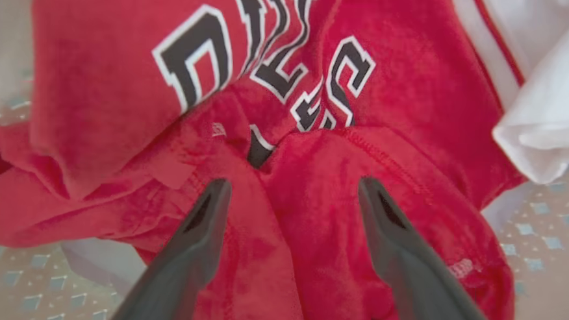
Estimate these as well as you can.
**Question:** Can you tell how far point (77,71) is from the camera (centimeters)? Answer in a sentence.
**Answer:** Seen from the camera, point (77,71) lies at a depth of 9.3 centimeters.

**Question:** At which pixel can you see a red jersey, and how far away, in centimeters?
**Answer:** (132,76), 9.6 centimeters

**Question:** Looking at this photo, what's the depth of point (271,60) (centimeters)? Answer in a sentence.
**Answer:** By my estimate, point (271,60) is 13.8 centimeters from the camera.

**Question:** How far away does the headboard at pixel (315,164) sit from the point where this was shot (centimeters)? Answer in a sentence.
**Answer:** I can't answer that: there isn't a headboard in the photo.

